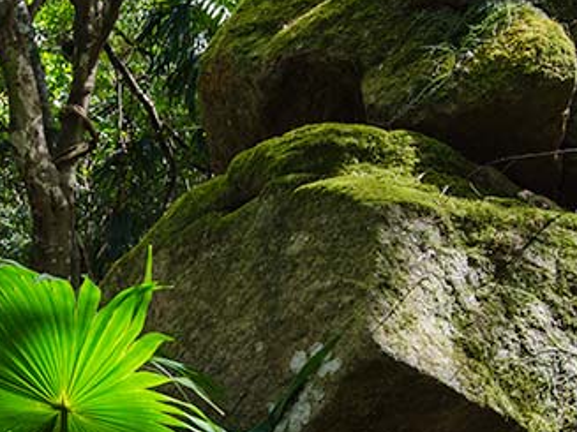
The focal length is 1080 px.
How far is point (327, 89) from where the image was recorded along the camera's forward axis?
461 cm

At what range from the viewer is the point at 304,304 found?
333cm

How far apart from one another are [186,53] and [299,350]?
16.8 feet

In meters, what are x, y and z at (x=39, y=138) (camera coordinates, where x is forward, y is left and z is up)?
(6.89, 1.58, 0.49)

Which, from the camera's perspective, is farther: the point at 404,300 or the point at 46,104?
the point at 46,104

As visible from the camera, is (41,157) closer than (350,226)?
No

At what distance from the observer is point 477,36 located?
13.9 ft

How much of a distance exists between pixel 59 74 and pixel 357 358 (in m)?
9.36

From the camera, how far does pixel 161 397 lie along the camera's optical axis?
2155 mm

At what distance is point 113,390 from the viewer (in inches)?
84.6

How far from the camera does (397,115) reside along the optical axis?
4.26 m

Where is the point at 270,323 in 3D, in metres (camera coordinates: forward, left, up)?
(3.41, 0.06, -0.34)

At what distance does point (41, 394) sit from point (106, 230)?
6870 mm

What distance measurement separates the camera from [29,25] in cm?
731

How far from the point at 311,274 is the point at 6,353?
1.44 metres

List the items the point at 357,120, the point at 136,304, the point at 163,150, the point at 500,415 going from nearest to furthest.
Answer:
the point at 136,304 < the point at 500,415 < the point at 357,120 < the point at 163,150

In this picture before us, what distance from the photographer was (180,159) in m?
8.95

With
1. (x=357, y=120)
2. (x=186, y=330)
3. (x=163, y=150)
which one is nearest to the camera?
(x=186, y=330)

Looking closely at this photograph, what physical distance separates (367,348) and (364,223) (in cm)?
47

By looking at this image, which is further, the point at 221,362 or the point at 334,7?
the point at 334,7

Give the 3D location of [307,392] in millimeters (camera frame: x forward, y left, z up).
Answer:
(3137, -57, -514)

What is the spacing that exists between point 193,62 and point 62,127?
1.12 m

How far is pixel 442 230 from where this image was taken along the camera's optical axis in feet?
11.2
